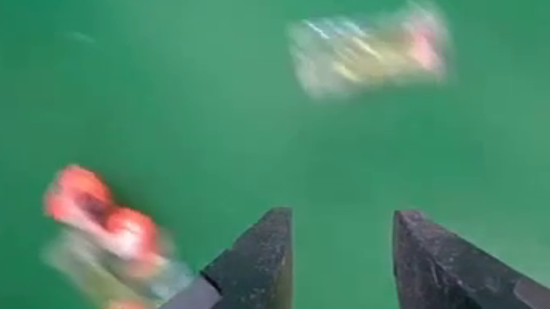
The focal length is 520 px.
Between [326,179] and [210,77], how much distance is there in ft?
0.293

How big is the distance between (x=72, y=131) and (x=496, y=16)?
0.841 feet

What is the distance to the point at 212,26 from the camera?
30.1cm

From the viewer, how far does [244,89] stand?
30.0 cm

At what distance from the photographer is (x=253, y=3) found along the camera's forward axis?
295 mm

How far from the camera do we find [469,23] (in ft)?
0.882

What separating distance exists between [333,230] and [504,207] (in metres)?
0.094

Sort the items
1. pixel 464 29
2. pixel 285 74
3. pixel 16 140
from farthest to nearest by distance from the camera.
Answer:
pixel 16 140
pixel 285 74
pixel 464 29

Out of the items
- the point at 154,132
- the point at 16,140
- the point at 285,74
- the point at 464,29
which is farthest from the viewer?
the point at 16,140

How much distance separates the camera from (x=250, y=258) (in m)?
0.081

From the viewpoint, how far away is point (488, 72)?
0.268 meters

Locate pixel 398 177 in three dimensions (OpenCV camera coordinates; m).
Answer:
(0.068, 0.013, 0.283)

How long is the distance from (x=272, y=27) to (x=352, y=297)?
0.159m

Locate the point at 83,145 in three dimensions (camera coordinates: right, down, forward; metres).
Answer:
(-0.117, -0.005, 0.326)

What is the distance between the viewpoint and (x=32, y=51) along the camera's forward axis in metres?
0.329

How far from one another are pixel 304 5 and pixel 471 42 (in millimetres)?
93

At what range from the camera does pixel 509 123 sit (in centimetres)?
26.8

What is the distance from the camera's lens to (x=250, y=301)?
68mm

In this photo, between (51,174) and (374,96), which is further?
(51,174)

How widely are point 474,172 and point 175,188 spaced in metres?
0.172

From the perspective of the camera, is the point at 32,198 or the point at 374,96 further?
the point at 32,198

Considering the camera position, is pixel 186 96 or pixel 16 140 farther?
pixel 16 140

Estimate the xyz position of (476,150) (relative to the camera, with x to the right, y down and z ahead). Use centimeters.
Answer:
(10.9, -0.2, 27.3)
